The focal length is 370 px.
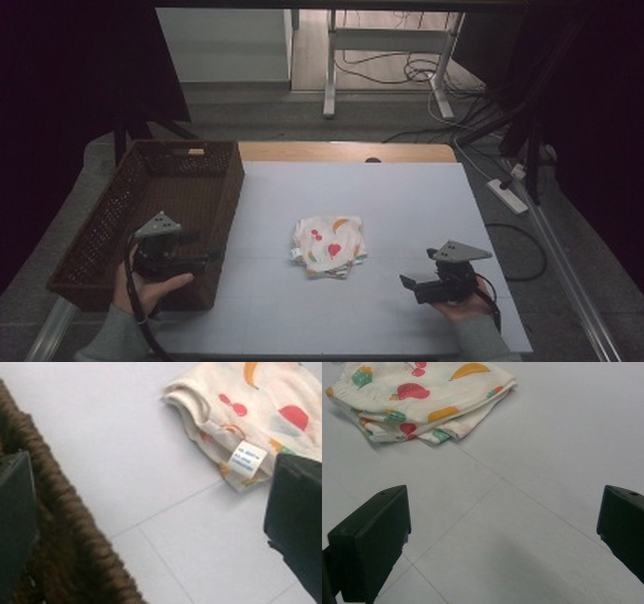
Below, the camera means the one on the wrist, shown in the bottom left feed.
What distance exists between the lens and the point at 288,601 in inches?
9.86

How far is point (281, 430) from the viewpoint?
0.325m

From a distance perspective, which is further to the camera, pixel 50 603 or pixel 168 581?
pixel 168 581

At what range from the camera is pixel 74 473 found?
0.267 meters

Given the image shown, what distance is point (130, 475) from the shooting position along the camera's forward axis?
0.278 meters

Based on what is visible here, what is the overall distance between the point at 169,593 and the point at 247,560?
2.48 inches

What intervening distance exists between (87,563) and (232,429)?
198 mm

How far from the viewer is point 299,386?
367mm

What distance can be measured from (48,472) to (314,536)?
86mm

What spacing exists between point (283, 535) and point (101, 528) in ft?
0.530

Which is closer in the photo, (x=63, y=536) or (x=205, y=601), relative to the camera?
(x=63, y=536)

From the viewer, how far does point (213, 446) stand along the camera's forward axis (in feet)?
0.983

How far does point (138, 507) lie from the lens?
26.4cm

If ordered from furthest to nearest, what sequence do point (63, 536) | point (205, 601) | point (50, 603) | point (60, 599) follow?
1. point (205, 601)
2. point (50, 603)
3. point (60, 599)
4. point (63, 536)

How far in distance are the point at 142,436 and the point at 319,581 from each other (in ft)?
0.742

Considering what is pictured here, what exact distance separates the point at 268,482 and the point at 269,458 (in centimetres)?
2.9

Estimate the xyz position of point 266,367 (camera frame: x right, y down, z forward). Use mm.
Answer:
(101, -110, 378)

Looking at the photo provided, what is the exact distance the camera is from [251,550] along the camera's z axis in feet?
0.870

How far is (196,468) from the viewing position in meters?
0.298

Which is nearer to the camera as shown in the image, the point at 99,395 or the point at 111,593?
the point at 111,593

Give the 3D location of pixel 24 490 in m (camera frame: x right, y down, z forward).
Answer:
(-0.038, 0.002, 0.100)

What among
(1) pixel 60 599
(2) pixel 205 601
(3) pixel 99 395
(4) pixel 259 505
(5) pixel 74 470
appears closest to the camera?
(1) pixel 60 599

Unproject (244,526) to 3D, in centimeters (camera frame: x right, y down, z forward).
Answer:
(6.0, 3.2, 27.6)
